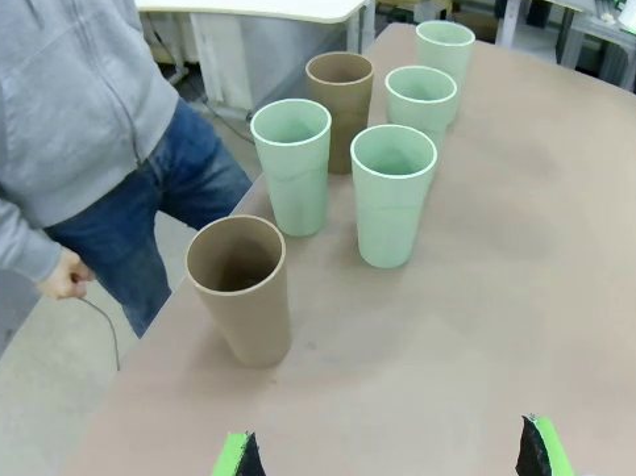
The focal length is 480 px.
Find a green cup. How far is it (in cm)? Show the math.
Location: (291, 129)
Edge pixels: (262, 167), (327, 167)
Apparent size = 327 - 262 = 65 px
Actual size: about 7.3 cm
Distance from the camera = focal length * actual size / apparent size = 480 * 7.3 / 65 = 53.9 cm
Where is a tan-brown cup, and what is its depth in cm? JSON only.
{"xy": [236, 259], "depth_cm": 45.2}
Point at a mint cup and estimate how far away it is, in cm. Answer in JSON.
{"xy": [428, 116], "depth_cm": 54.8}
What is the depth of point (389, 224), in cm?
51.0
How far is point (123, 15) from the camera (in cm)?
58.3
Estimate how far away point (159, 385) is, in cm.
50.0
